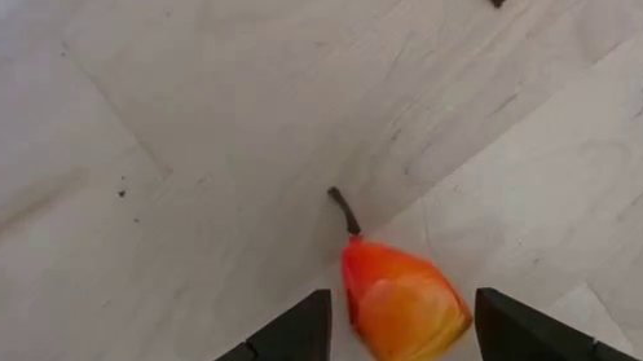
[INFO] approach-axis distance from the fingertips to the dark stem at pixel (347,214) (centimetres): 1.7
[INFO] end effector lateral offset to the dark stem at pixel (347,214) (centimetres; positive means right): -1.5
